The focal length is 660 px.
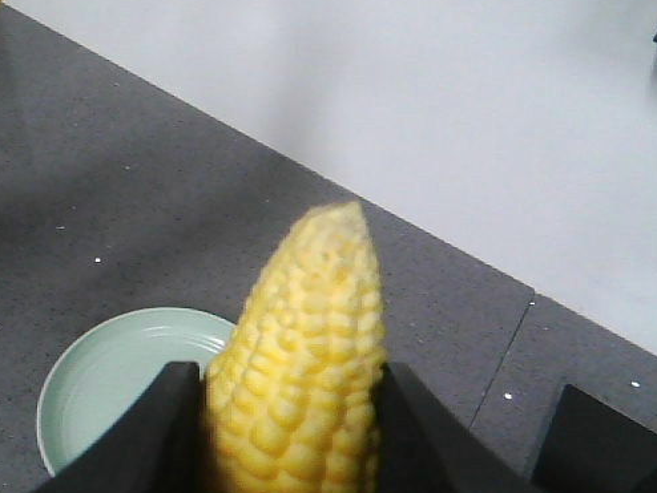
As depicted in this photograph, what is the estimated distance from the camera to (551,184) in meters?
0.671

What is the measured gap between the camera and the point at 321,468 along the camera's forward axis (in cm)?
10.5

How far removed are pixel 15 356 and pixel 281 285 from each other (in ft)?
1.671

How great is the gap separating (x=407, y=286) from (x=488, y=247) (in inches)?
4.37

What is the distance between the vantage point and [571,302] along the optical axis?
0.735 meters

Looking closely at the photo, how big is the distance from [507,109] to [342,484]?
595mm

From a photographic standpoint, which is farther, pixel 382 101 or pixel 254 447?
pixel 382 101

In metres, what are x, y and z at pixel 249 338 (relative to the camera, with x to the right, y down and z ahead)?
(-0.014, 0.016, 0.112)

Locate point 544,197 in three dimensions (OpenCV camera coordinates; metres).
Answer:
(0.218, -0.050, 0.682)

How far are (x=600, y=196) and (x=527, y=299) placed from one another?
0.141m

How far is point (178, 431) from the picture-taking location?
0.096 metres

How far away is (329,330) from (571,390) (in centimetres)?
60.3

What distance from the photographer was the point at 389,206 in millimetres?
787

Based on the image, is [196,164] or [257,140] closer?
[196,164]

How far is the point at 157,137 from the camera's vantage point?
794mm

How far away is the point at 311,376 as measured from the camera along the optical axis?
0.345 feet

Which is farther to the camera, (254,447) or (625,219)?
(625,219)

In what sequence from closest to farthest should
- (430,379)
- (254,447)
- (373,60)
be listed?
(254,447) → (430,379) → (373,60)

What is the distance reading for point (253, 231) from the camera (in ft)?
2.343

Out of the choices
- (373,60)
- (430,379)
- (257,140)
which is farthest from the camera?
(257,140)

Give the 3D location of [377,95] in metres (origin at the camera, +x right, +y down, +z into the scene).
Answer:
(0.052, -0.164, 0.713)

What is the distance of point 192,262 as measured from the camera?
664 mm

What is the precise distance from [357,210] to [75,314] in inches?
20.65
